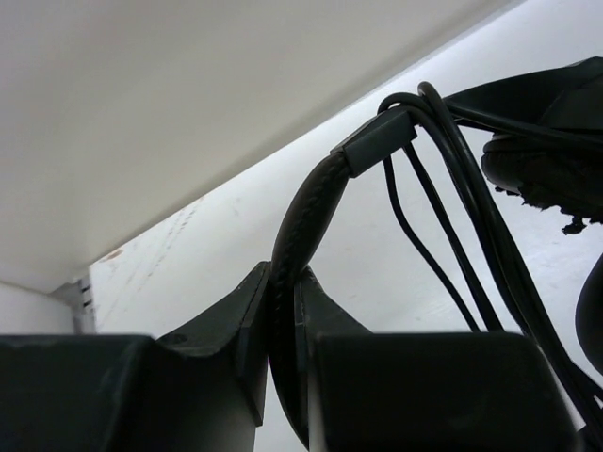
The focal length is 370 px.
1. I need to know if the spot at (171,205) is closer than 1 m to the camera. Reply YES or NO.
YES
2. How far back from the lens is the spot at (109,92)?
~0.43 m
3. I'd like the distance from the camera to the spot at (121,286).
~0.60 m
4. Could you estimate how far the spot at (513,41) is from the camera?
~0.53 m
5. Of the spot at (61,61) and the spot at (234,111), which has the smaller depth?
the spot at (61,61)
